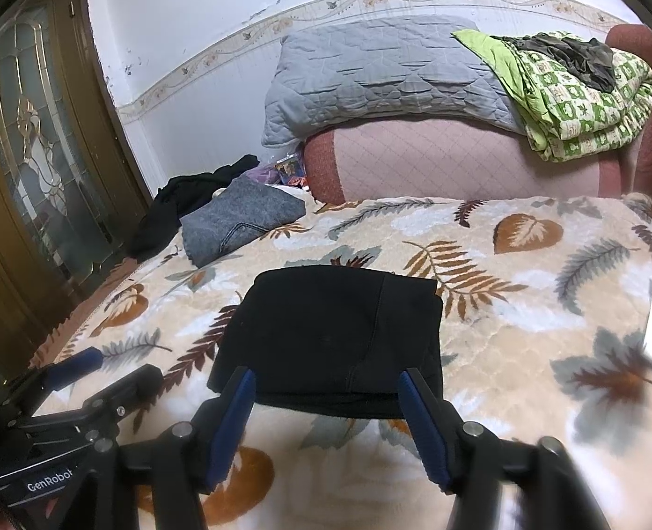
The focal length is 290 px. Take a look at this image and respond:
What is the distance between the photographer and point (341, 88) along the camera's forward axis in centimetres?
53.3

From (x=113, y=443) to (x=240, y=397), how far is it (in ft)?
0.173

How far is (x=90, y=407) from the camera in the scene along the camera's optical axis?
0.084 metres

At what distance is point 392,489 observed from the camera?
15.5 cm

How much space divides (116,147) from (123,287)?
0.816 m

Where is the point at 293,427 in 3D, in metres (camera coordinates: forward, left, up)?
(0.218, 0.028, -0.138)

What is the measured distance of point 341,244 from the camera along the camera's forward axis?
0.464m

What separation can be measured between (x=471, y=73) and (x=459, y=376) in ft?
1.825

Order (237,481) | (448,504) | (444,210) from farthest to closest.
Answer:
(444,210) → (237,481) → (448,504)

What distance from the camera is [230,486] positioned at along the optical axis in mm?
175

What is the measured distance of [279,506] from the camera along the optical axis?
15.7 centimetres

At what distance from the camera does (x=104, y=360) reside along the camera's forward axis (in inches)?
13.43

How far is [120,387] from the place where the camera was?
0.356 feet

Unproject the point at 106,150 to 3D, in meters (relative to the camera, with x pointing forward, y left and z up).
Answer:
(0.889, 0.918, 0.520)

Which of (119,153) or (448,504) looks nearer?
(448,504)

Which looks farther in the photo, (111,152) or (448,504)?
(111,152)

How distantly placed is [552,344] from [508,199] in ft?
1.333

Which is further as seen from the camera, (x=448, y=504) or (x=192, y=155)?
(x=192, y=155)

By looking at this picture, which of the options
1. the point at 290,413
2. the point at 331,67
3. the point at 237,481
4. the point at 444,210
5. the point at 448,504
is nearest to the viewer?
the point at 448,504

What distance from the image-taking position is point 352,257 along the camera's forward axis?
0.424m

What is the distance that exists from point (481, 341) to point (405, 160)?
440mm

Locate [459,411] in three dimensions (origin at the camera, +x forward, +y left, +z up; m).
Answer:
(0.194, -0.110, -0.116)

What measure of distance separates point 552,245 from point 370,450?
0.381 meters
